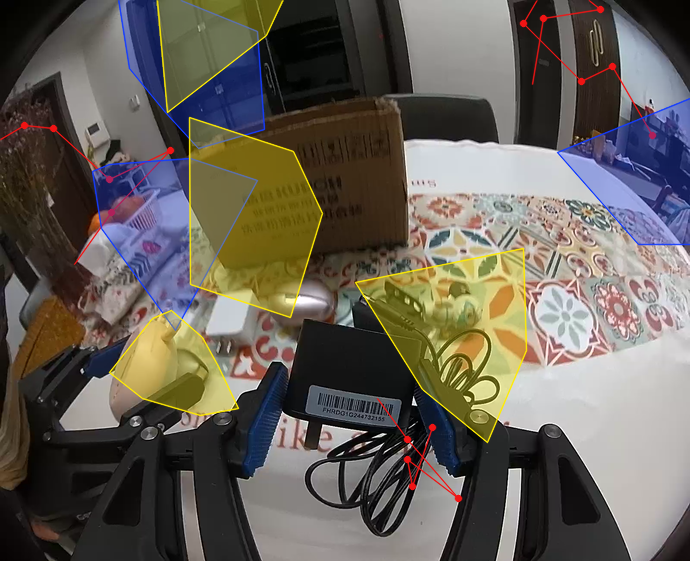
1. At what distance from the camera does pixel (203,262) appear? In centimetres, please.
Somewhere near 34.9 cm.
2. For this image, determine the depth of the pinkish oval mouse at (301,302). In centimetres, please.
Looks like 22.4 cm.
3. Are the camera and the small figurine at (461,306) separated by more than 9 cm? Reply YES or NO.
YES.
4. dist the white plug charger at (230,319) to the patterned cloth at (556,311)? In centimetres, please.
31.4 cm
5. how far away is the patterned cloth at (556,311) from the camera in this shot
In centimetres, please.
Somewhere near 20.0 cm.
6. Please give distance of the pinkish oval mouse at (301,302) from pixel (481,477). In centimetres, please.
The distance is about 19.5 cm.
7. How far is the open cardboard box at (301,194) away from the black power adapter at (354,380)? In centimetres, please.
~19.1 cm
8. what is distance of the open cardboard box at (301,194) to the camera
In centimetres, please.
23.3 cm, roughly.
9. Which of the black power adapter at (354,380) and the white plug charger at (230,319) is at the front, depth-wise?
The black power adapter is the nearer one.
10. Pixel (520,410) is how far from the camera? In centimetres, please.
15.4 cm.
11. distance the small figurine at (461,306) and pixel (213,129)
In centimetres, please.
Close to 182.9 cm.
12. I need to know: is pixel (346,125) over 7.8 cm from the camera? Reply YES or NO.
YES.
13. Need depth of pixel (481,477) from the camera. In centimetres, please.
It's about 4.8 cm away.
